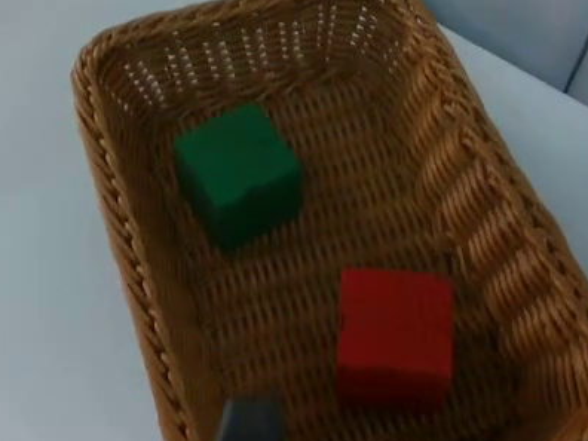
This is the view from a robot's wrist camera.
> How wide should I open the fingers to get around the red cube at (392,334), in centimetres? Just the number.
4.9
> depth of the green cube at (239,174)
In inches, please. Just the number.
17.4
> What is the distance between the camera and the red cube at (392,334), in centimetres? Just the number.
39.6
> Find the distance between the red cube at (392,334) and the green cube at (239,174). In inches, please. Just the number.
4.3
